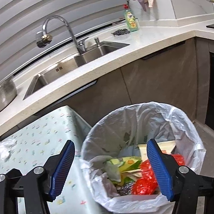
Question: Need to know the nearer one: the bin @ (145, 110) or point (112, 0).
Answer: The bin @ (145, 110).

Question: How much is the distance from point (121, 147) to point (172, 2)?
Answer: Approx. 84.8 cm.

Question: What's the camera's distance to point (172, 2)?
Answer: Approx. 59.2 cm.

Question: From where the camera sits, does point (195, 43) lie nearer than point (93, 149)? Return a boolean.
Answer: False

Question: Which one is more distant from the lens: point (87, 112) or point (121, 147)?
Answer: Point (87, 112).

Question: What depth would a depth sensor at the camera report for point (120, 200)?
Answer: Approx. 18.5 cm.

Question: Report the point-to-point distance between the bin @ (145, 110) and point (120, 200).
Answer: Approx. 22.7 cm.

